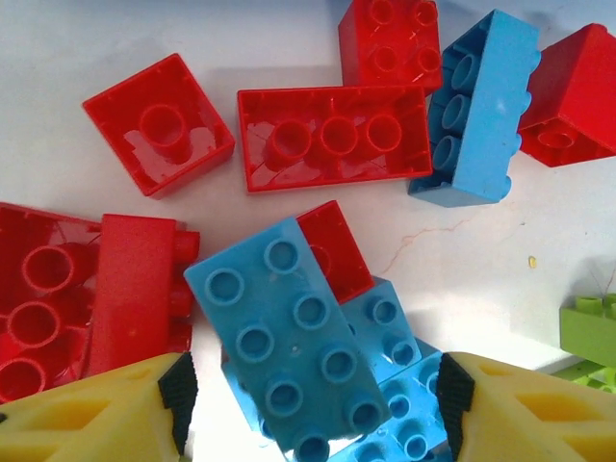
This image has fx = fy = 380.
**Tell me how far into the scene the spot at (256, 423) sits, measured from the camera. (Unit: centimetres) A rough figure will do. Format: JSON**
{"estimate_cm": 12}

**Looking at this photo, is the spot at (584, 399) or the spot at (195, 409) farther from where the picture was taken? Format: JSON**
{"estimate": "spot at (195, 409)"}

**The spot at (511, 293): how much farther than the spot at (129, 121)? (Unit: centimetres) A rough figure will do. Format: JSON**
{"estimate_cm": 5}

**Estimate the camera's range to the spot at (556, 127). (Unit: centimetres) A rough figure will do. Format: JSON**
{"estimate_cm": 14}

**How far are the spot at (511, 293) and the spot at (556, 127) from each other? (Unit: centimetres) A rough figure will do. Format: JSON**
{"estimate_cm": 7}

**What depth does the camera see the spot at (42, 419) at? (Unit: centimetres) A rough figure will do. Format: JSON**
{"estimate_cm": 6}

